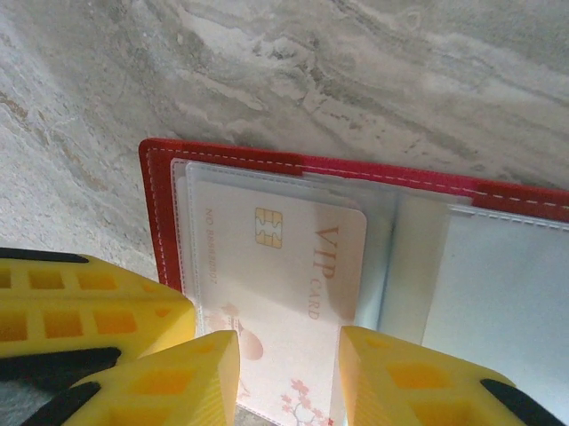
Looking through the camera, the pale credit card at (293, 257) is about 0.10 m away.
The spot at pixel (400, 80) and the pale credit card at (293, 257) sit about 0.05 m from each other.
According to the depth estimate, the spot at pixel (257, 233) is 0.11 m from the camera.
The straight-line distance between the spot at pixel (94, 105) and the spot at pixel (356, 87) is 0.10 m.
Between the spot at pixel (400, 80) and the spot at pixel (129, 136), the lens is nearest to the spot at pixel (400, 80).
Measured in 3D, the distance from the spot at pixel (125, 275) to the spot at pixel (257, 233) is 0.04 m.
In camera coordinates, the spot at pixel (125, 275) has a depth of 0.11 m.
